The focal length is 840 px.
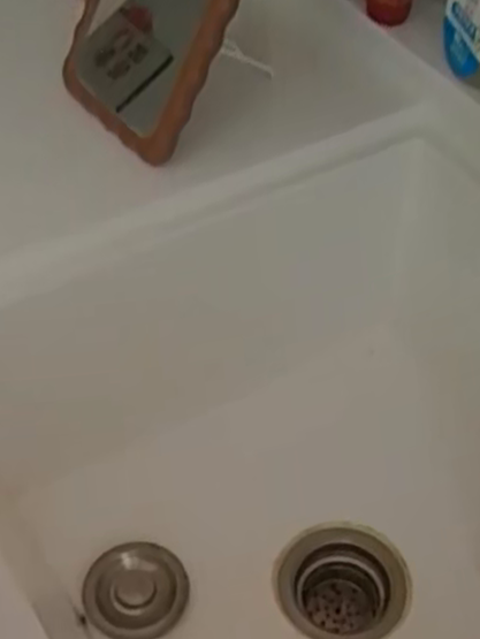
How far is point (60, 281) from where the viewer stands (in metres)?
0.63

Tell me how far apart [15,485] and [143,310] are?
0.21 metres

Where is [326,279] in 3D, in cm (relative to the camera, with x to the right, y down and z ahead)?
(7.2, -3.3, 70.3)

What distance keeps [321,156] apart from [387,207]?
0.07 m

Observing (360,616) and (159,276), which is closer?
(159,276)

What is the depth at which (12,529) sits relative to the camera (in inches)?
29.54

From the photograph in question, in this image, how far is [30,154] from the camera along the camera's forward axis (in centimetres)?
78.6

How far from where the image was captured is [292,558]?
70.8 centimetres

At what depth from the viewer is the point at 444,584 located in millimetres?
673

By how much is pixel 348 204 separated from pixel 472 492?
1.039ft

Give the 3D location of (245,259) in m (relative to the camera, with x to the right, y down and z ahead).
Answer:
(0.005, -0.047, 0.690)

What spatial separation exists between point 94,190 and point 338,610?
41.3 cm

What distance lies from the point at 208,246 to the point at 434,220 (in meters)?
0.19

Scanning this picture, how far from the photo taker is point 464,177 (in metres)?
0.71

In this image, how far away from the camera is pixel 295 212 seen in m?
0.71

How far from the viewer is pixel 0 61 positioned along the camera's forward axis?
2.696 feet

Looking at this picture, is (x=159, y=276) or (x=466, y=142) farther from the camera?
(x=466, y=142)

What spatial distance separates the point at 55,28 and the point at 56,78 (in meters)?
0.05

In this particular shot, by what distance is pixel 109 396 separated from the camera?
0.72 m

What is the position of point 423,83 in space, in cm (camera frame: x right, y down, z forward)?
(16.1, -20.4, 75.6)
